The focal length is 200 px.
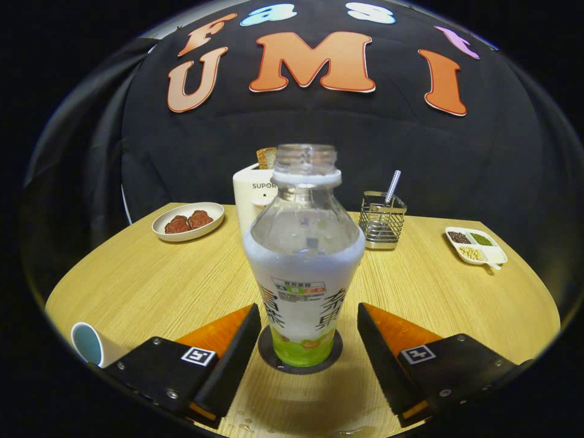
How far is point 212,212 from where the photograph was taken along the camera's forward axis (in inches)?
21.03

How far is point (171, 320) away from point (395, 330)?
0.900 ft

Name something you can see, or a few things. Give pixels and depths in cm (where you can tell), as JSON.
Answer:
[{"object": "clear plastic bottle", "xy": [303, 255]}, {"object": "white appliance", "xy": [253, 194], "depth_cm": 28.9}, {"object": "shallow white oval dish", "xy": [188, 221], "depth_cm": 46.2}, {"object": "round dark coaster", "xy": [267, 350], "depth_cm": 16.5}, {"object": "square metal wire holder", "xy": [382, 222]}, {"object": "white divided tray", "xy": [475, 246], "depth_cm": 29.0}]

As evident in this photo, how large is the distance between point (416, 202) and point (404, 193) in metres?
0.052

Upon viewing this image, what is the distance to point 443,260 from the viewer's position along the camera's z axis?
295mm

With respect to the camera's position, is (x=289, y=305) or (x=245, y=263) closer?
(x=289, y=305)

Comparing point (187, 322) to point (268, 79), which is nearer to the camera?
point (187, 322)

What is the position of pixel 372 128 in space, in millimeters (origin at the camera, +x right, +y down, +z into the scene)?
(202, -275, 438)

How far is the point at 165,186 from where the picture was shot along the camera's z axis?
740mm

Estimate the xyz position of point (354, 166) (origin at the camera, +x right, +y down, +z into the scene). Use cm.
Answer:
(16.6, -16.2, 50.0)

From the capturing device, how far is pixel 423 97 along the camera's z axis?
348 mm

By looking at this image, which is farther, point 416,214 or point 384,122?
point 416,214

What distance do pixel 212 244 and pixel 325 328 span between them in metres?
0.354

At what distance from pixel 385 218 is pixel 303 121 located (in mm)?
363

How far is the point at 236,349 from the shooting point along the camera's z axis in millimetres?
83

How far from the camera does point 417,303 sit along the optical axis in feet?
0.707

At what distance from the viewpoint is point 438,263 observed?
0.952 ft

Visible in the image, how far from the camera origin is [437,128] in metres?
0.381
